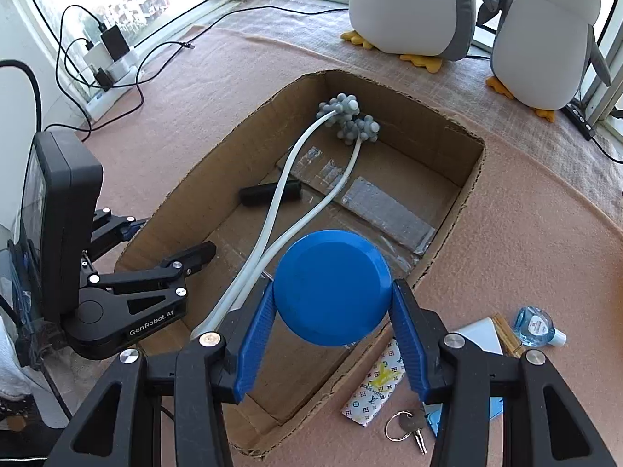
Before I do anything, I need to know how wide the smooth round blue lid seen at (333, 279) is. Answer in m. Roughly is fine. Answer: 0.05 metres
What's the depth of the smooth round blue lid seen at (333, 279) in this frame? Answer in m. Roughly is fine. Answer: 0.11 metres
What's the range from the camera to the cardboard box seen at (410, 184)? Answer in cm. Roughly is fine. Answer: 24 centimetres
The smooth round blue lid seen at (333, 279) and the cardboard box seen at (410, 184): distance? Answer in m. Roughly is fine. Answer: 0.15 metres
